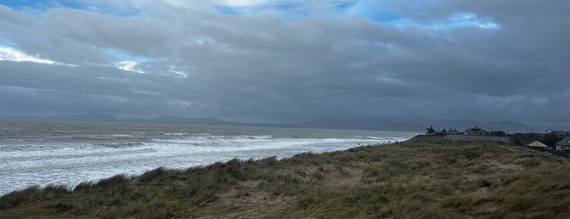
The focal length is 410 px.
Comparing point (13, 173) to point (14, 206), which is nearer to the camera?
point (14, 206)

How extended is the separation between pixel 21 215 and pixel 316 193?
5.92 meters

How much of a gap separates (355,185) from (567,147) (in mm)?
56849

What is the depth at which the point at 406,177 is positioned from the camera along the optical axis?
45.6 ft

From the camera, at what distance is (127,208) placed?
7.92m

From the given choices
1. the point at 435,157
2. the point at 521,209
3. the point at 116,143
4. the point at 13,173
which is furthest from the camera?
the point at 116,143

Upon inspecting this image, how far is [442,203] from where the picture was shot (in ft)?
23.8

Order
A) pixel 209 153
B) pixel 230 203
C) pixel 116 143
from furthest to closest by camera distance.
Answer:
pixel 116 143
pixel 209 153
pixel 230 203

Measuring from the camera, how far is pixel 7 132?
58.2 metres

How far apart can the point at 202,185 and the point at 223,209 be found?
14.6ft

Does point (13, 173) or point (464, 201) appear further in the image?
point (13, 173)

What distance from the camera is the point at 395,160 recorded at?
21.2 m

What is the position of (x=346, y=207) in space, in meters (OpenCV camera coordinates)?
(1.08, 1.72, 7.15)

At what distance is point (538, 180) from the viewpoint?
867 cm

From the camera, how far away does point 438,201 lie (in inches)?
302

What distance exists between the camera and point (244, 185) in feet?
40.5

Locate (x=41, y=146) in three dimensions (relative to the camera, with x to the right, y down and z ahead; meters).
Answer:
(-20.72, 3.15, 34.50)

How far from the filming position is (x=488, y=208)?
6.67m

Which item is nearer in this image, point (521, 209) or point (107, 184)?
point (521, 209)

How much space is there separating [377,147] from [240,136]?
43.6m

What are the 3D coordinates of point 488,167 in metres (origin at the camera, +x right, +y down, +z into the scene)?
(8.38, 2.36, 16.69)

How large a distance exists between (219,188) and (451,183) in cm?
621

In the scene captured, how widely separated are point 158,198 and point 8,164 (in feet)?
54.7
